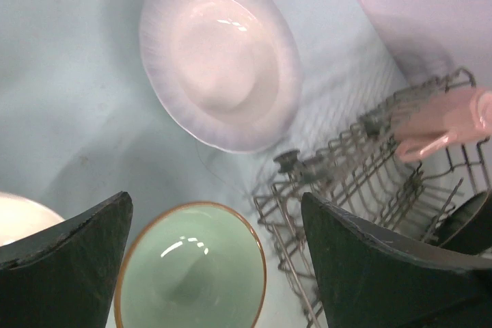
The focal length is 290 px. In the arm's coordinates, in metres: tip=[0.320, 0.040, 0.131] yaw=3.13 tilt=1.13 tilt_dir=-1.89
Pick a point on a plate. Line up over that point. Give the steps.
Plate: at (219, 55)
Going straight down, the gripper lands at: (139, 203)
Gap right in the picture ≈ 0.079 m
Gap up in the picture ≈ 0.158 m
Picture right, in the arm's axes = (cos(yaw), sin(yaw)) = (cos(3.13), sin(3.13)) = (-1.000, 0.012)
Picture up, in the arm's axes = (-sin(yaw), cos(yaw)) = (-0.012, -1.000)
Move = gap right × picture right + gap up × picture up = 0.079 × (-1.000, 0.012) + 0.158 × (-0.012, -1.000) = (-0.081, -0.157) m
New position = tip + move = (0.320, 0.040) + (-0.081, -0.157) = (0.239, -0.117) m
Length of the move = √((-0.081)² + (-0.157)²) = 0.177 m
Lined up before moving (within 0.02 m)? 0.177 ≥ 0.02, so no
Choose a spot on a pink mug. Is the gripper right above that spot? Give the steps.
Pink mug: at (458, 117)
Going straight down, the gripper lands at: (139, 203)
Gap right in the picture ≈ 0.380 m
Gap up in the picture ≈ 0.110 m
Picture right, in the arm's axes = (cos(yaw), sin(yaw)) = (cos(3.13), sin(3.13)) = (-1.000, 0.012)
Picture up, in the arm's axes = (-sin(yaw), cos(yaw)) = (-0.012, -1.000)
Move = gap right × picture right + gap up × picture up = 0.380 × (-1.000, 0.012) + 0.110 × (-0.012, -1.000) = (-0.381, -0.105) m
New position = tip + move = (0.320, 0.040) + (-0.381, -0.105) = (-0.061, -0.065) m
Length of the move = √((-0.381)² + (-0.105)²) = 0.395 m
Lined up (within 0.02 m)? 0.395 ≥ 0.02, so no
